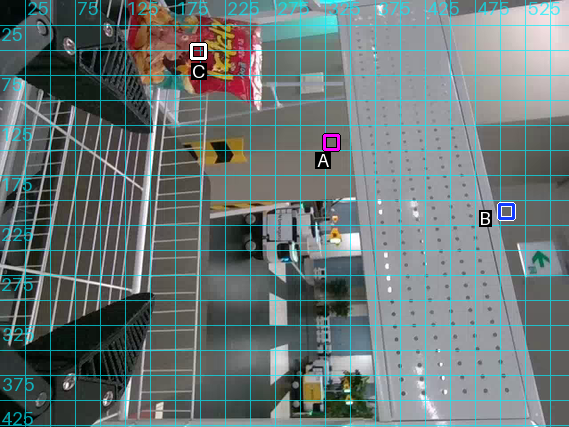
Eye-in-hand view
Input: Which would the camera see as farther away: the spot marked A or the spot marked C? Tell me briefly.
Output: I'd go with the spot marked A.
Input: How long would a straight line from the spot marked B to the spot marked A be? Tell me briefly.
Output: 1.44 m
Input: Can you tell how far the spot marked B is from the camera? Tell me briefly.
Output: Estimated at 2.33 m.
